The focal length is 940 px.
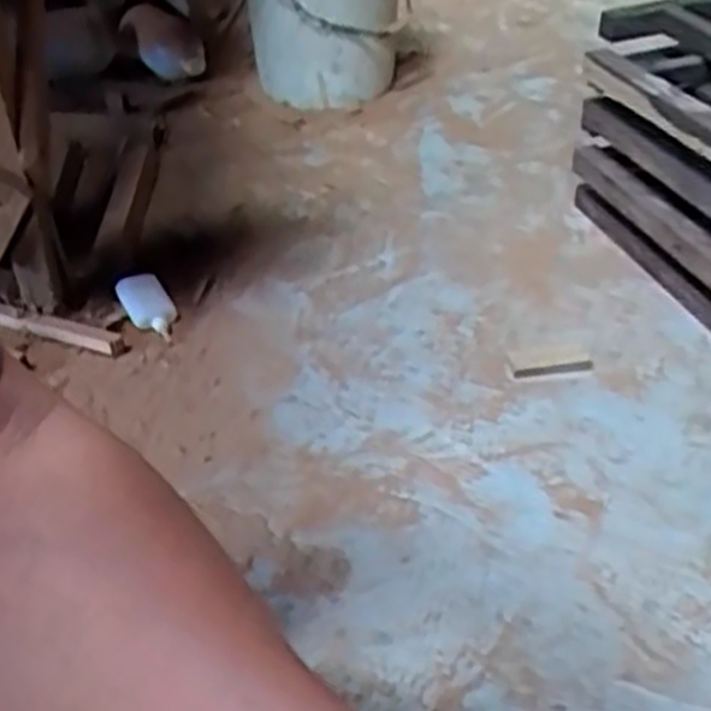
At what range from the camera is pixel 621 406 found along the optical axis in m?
0.930

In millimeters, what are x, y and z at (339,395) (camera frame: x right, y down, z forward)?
(-16, 40, 954)

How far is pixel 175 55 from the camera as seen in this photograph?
4.847 feet

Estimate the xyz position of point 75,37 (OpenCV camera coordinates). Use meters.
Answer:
(-0.445, -0.504, 1.466)

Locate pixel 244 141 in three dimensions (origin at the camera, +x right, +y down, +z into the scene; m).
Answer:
(-0.163, -0.315, 1.370)

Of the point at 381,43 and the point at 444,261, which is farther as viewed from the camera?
the point at 381,43

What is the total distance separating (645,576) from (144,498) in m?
0.550

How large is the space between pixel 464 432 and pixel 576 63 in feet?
2.847

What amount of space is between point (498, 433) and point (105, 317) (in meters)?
0.453

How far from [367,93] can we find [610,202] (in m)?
0.489

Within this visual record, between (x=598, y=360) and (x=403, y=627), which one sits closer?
(x=403, y=627)

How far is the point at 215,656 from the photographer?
0.966 feet

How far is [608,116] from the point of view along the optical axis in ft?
3.534

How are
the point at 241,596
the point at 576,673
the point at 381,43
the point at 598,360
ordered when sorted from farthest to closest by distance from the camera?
the point at 381,43
the point at 598,360
the point at 576,673
the point at 241,596

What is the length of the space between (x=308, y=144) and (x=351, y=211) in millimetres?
220

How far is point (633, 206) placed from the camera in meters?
1.073

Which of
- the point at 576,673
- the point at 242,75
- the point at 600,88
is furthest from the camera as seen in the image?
the point at 242,75

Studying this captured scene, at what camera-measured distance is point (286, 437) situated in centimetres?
91.8

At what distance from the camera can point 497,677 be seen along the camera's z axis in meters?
0.709

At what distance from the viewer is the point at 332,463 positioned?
882 millimetres

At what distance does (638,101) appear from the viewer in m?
1.021

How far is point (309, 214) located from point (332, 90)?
0.298m

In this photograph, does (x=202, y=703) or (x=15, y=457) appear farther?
(x=15, y=457)
